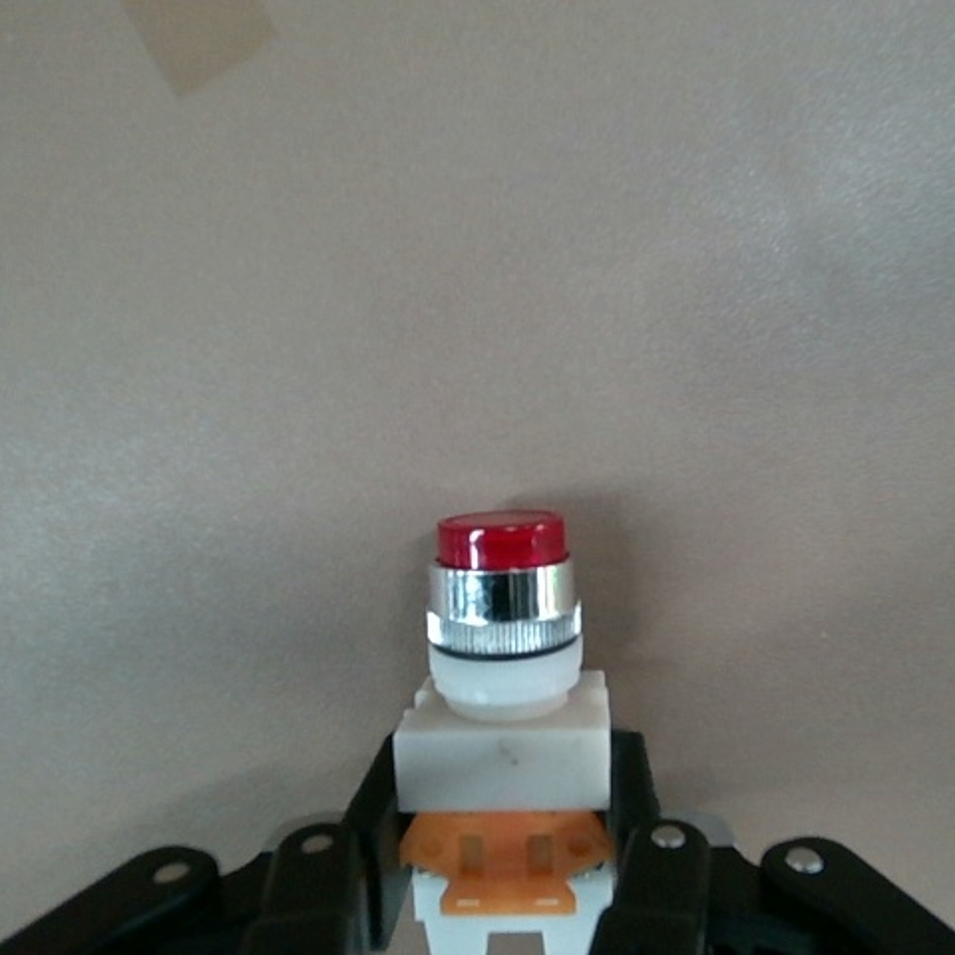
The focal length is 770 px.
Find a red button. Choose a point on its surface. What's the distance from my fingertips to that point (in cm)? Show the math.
Where the fingertips would meet: at (514, 777), depth ≈ 16.4 cm
Red button: at (492, 538), depth ≈ 13.5 cm
Forward = object depth − fingertip depth = 13.5 − 16.4 = -2.9 cm
Right of the fingertips ≈ -0.2 cm
Down from the fingertips ≈ -5.3 cm
Total distance = √(forward² + right² + down²) = √((-2.9)² + (-0.2)² + (-5.3)²) = 6.0 cm
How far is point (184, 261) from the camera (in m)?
0.152
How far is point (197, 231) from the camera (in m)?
0.151
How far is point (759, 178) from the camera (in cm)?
14.8
